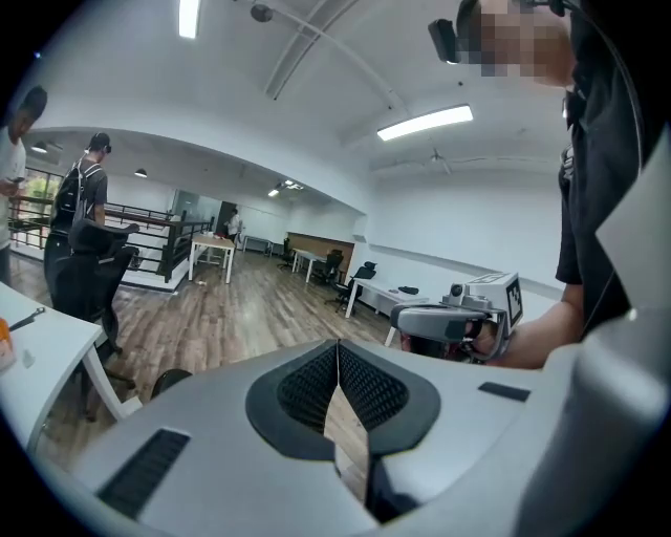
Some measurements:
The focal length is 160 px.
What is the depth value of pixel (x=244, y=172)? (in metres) 4.98 m.
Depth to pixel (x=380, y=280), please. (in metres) 3.27 m.
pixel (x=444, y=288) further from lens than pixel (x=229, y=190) No.
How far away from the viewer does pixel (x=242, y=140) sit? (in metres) 1.76 m.
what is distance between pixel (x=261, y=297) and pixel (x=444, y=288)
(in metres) 3.14 m.
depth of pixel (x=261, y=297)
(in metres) 2.63 m.
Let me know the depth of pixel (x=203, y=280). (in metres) 2.45 m.
